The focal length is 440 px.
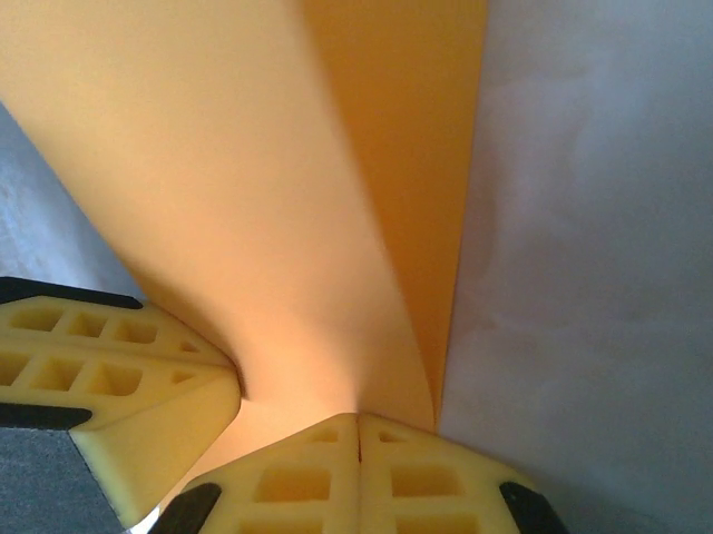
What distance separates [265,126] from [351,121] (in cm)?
2.1

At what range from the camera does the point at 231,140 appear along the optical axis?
0.09 m

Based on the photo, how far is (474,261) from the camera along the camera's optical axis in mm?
63

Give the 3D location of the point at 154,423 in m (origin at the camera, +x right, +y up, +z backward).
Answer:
(-0.047, -0.035, -0.101)

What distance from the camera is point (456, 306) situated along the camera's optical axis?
0.07 m

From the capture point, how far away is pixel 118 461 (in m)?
0.10

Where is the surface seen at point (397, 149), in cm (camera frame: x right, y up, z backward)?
(0.6, 1.8, -6.6)

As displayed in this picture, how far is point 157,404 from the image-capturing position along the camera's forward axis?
10.1cm

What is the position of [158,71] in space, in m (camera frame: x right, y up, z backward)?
(-0.043, 0.044, -0.095)

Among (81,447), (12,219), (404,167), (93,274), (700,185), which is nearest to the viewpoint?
(700,185)

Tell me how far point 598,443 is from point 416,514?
0.088 ft

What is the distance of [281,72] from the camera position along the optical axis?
0.243 ft

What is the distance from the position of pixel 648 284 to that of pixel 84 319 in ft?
0.42

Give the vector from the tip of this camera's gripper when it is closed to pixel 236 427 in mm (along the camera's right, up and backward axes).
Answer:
(-38, -13, -41)

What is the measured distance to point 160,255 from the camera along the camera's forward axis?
0.417ft

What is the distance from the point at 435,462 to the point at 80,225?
0.16 m

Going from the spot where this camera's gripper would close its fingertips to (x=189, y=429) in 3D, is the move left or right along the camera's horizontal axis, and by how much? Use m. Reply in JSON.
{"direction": "left", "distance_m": 0.043}

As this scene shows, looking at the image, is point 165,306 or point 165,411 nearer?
point 165,411

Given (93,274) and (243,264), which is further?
(93,274)

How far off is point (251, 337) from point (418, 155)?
66mm

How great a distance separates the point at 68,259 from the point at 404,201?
0.18m

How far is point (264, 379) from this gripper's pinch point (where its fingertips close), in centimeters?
3.2

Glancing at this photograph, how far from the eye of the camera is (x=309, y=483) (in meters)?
0.07

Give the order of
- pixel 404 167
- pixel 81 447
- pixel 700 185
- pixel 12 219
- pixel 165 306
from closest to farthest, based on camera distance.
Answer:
1. pixel 700 185
2. pixel 404 167
3. pixel 81 447
4. pixel 165 306
5. pixel 12 219

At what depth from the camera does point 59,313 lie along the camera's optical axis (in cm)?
11.7

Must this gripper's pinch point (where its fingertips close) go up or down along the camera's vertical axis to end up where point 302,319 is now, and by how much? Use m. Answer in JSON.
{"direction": "up", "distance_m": 0.025}

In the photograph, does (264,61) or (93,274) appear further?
(93,274)
